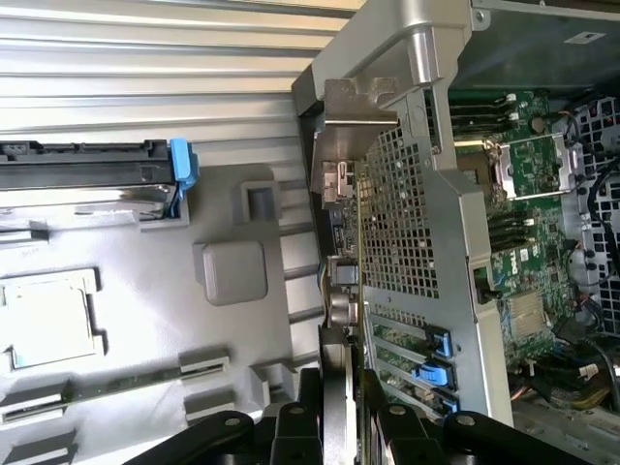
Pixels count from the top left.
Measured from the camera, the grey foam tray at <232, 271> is 6.9 inches away.
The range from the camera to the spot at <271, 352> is 12.9 inches.
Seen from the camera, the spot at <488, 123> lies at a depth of 16.0 inches.
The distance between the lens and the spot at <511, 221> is 16.4 inches.
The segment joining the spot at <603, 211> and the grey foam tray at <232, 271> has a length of 19.5 inches.
